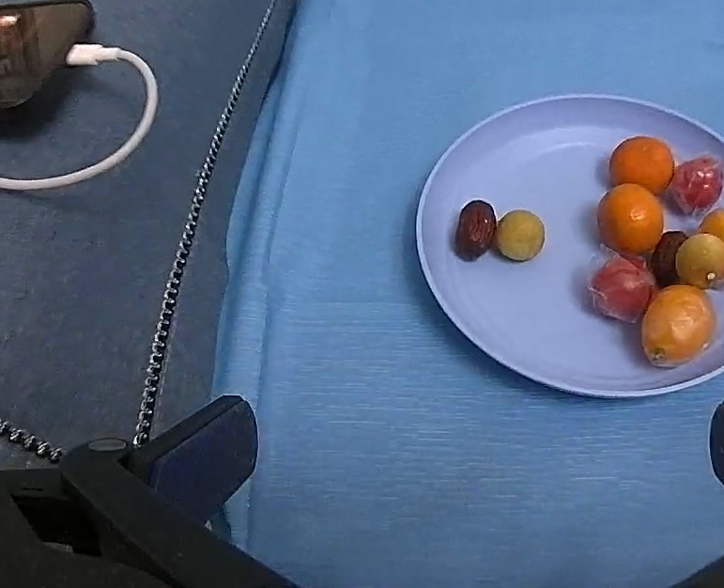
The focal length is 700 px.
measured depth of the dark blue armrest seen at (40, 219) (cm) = 25
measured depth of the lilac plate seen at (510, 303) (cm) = 34
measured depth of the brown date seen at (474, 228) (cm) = 35
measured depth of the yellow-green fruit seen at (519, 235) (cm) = 35
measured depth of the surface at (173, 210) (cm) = 34
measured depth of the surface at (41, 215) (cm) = 26
